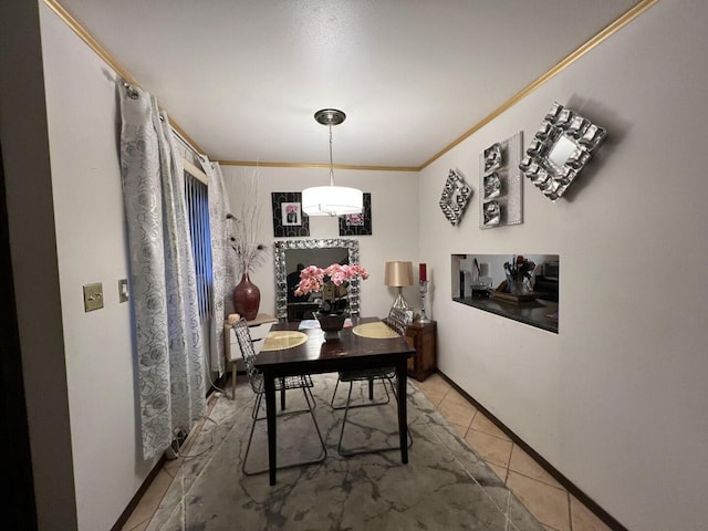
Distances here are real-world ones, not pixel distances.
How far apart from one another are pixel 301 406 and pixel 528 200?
2515 mm

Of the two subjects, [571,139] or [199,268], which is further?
[199,268]

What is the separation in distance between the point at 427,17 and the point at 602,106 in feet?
3.18

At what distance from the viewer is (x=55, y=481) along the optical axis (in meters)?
1.23

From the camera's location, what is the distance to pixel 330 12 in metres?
1.28

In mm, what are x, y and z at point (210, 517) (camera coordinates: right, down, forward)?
(-760, 1336, 1572)

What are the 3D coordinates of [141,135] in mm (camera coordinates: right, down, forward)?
(-1167, -713, 1624)

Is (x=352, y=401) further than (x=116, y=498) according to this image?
Yes

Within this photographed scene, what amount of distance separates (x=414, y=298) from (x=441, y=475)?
2.18 metres

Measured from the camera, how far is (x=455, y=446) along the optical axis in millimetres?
2100

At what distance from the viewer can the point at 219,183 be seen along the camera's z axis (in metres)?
3.20

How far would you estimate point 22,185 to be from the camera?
1.17 meters

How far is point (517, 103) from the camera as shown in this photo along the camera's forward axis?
204 cm

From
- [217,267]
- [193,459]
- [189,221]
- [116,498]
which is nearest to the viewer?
[116,498]

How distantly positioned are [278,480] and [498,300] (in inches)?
89.1

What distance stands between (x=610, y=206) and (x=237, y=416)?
2995mm

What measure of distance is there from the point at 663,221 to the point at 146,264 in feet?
8.10

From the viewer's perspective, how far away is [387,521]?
1525 millimetres

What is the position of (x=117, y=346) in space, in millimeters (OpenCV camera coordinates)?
(-1211, 417, 1520)

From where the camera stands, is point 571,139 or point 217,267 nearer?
point 571,139

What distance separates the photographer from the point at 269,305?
3537mm

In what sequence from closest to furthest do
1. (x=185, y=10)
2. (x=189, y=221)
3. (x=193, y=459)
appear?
(x=185, y=10) < (x=193, y=459) < (x=189, y=221)

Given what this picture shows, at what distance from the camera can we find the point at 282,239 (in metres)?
3.55
